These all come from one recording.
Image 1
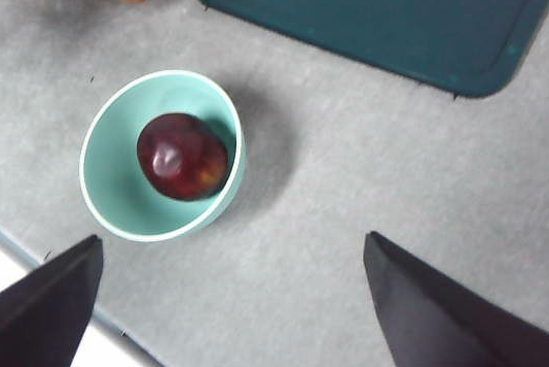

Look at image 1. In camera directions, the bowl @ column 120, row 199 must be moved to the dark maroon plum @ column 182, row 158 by 4.6 centimetres right, 3.0 centimetres up and 2.6 centimetres back.
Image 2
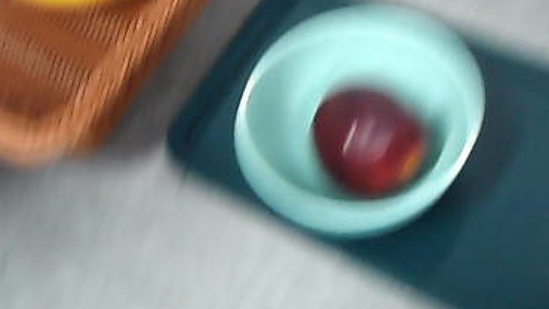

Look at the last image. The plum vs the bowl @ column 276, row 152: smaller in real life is the plum.
